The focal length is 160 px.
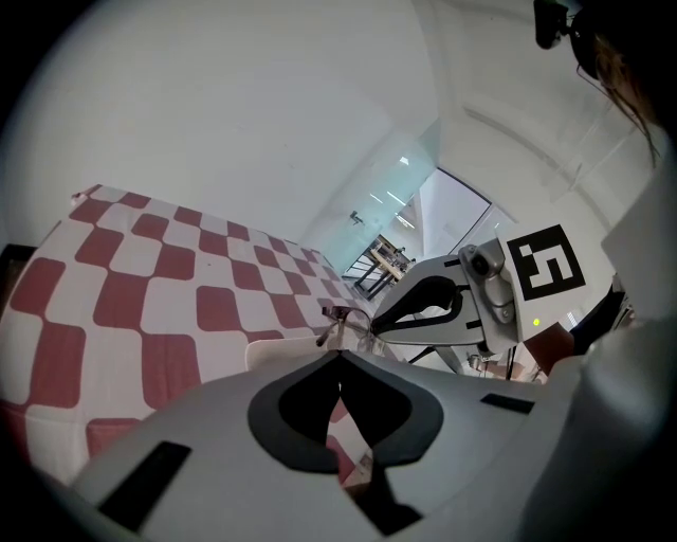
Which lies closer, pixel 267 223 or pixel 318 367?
pixel 318 367

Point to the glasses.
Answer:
[344, 319]

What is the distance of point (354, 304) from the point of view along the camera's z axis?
564 mm

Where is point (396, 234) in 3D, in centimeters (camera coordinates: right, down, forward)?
(115.2, -74.3, 299.7)

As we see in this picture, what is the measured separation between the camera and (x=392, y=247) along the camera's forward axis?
303.7cm

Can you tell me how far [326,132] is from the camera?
2.721 feet

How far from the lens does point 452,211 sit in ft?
6.480

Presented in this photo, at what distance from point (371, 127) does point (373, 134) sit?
0.227 feet

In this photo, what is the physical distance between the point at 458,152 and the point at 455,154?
49 mm

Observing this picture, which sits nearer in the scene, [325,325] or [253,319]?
[253,319]

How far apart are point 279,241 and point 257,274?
232 millimetres

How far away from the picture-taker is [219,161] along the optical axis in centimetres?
61.2

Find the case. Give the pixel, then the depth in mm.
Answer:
[277,355], 198 mm

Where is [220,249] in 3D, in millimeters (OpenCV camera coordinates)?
(-255, -50, 302)

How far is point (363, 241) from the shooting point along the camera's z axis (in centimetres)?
205.7

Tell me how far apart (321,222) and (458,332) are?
142.1 cm

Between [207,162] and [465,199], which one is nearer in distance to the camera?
[207,162]

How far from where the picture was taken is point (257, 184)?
0.845 m

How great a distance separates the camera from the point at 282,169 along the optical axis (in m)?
0.874
